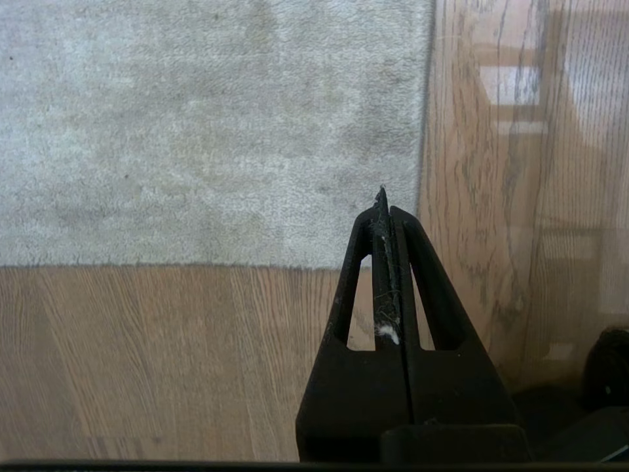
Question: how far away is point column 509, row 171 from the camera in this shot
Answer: Somewhere near 0.466 m.

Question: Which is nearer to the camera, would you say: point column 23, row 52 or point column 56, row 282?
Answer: Point column 23, row 52 is the nearer one.

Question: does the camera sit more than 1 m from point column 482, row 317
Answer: no

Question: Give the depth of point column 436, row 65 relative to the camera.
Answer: The camera is 0.441 m from point column 436, row 65.

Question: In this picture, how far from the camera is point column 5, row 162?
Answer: Roughly 0.520 m.

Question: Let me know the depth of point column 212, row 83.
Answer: Estimated at 0.461 m.

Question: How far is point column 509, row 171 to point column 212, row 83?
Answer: It comes to 0.340 m.

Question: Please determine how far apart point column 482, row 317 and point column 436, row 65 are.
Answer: Around 0.310 m.

